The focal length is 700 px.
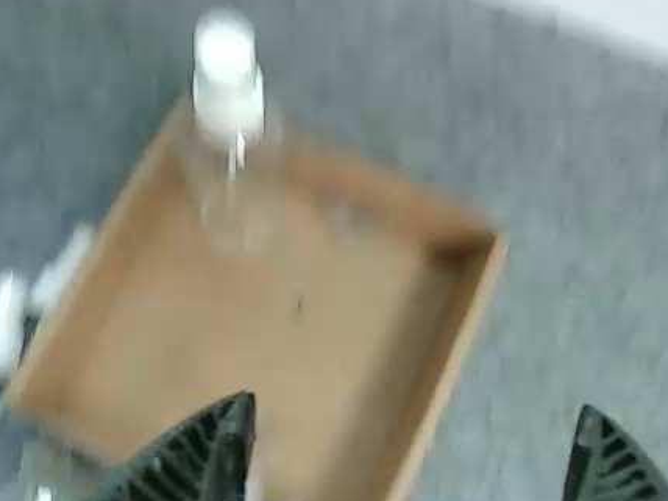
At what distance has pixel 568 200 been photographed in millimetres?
352

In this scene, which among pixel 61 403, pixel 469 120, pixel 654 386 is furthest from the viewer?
pixel 469 120

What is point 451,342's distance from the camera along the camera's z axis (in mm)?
290

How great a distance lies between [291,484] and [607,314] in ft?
0.55

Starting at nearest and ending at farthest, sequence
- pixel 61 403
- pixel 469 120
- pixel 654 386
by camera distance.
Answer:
pixel 61 403, pixel 654 386, pixel 469 120

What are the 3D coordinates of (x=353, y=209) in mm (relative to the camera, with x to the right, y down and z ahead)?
(9, -19, 335)

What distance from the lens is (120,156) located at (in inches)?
13.32

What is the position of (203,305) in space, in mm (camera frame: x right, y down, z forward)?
(-59, 25, 316)

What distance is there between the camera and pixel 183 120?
30.6 cm

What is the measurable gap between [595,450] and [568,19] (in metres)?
0.32

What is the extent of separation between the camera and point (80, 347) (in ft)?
0.94

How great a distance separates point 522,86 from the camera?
14.56 inches

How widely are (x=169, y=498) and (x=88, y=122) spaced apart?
279mm

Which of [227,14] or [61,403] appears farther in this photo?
[227,14]

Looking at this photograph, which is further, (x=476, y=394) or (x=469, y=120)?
(x=469, y=120)

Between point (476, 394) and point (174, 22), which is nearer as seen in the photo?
point (476, 394)

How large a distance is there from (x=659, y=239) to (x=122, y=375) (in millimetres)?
263

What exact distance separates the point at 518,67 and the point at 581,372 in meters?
0.16

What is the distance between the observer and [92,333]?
11.54 inches

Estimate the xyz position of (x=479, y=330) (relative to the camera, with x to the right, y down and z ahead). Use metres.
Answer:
(0.068, 0.037, 0.327)

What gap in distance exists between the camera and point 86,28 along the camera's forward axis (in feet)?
1.18

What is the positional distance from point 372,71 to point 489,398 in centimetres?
17.4

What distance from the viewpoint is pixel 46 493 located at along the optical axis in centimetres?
28.9
